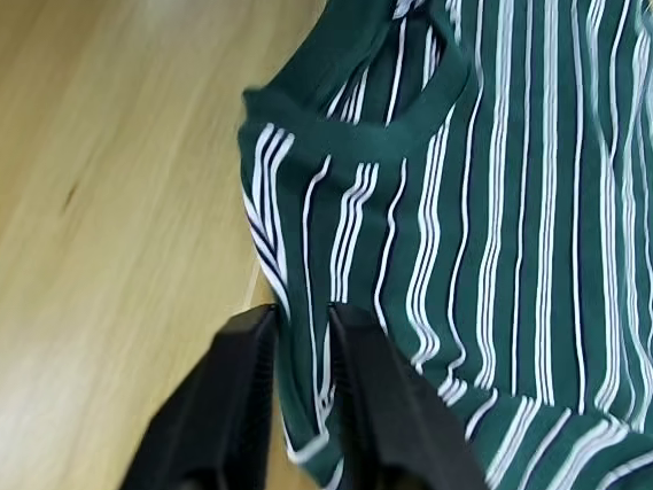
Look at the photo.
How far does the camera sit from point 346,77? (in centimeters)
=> 14.9 cm.
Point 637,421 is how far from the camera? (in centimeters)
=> 16.8 cm.
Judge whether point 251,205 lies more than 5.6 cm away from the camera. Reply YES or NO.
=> YES.
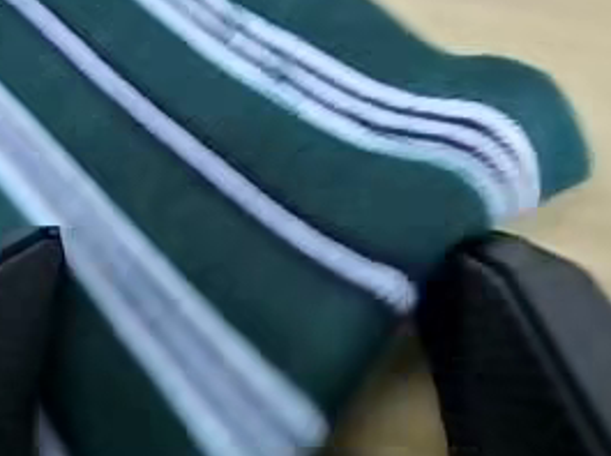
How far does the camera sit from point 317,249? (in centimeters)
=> 9.2 cm.
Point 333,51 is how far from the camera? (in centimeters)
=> 10.6 cm.
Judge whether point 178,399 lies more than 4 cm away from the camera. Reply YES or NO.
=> YES.
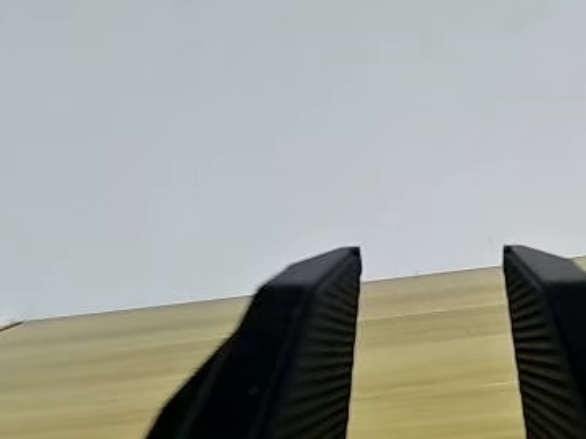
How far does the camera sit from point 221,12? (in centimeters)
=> 59.7 cm.
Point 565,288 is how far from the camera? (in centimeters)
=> 6.4 cm.
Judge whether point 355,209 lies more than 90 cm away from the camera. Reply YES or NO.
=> NO.
